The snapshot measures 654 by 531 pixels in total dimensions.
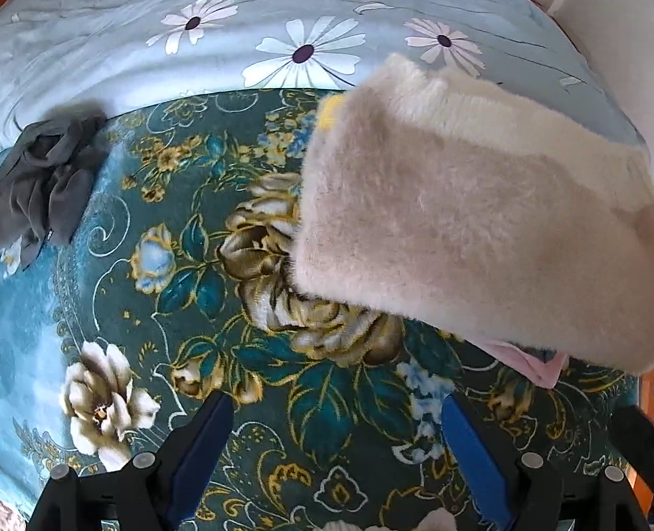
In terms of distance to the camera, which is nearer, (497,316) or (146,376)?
(497,316)

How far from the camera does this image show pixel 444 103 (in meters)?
0.22

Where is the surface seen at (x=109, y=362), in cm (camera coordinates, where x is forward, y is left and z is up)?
(30.5, 26.3, -10.6)

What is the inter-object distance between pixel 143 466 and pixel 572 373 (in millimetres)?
440

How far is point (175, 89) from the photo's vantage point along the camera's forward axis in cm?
41.7

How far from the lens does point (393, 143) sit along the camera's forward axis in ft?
0.70

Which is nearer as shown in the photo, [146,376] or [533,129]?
[533,129]

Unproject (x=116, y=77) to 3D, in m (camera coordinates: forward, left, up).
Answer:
(0.409, 0.375, 0.357)

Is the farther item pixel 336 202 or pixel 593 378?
pixel 593 378

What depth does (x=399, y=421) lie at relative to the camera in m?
0.29

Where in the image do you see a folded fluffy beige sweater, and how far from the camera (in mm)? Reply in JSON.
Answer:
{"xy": [481, 214], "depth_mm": 187}

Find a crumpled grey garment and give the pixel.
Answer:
(41, 183)

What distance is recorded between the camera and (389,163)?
206 millimetres

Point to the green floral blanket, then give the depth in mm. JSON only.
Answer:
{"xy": [253, 328], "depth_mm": 324}

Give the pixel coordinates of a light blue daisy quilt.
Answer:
(233, 33)

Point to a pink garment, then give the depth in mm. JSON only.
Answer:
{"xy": [538, 364], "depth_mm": 284}

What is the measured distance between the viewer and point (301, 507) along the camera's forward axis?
261 mm

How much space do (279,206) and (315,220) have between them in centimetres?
18.0

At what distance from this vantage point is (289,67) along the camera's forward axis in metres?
0.40

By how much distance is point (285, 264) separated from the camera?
0.34m

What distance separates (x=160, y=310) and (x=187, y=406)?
11.3 cm

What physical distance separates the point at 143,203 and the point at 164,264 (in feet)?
0.33
